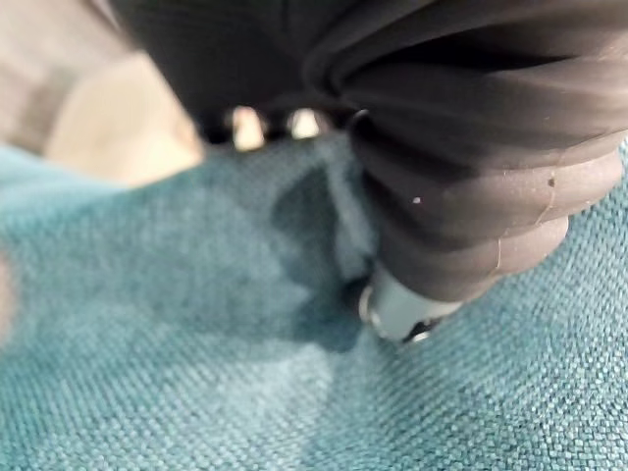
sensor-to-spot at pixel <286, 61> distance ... 3 inches
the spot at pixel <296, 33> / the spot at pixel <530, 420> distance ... 5 inches
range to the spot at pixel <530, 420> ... 3 inches
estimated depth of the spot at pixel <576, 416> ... 3 inches
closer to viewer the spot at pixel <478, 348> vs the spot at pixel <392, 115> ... The spot at pixel <392, 115>
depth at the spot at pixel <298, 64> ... 3 inches
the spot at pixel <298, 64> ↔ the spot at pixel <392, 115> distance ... 1 inch
